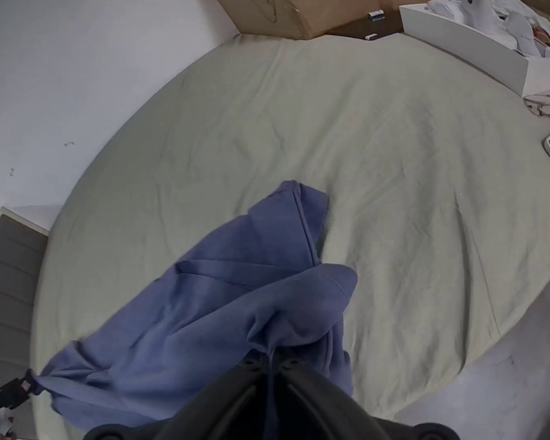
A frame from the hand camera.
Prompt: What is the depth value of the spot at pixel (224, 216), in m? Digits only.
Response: 0.252

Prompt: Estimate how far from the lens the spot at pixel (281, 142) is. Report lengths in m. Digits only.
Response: 0.275

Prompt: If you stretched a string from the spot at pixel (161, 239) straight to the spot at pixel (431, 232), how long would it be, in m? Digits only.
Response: 0.306

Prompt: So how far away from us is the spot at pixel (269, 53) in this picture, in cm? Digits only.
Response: 47.6

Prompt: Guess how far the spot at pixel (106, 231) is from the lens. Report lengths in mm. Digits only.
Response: 390

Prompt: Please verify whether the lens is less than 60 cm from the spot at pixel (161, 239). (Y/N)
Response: Y

